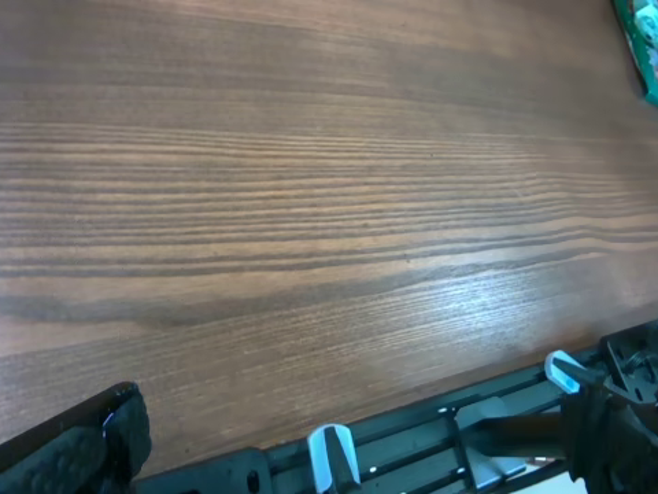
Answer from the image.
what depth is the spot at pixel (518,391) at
33.2 cm
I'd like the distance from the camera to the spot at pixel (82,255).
28.5 cm
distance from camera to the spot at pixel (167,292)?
29.2 cm
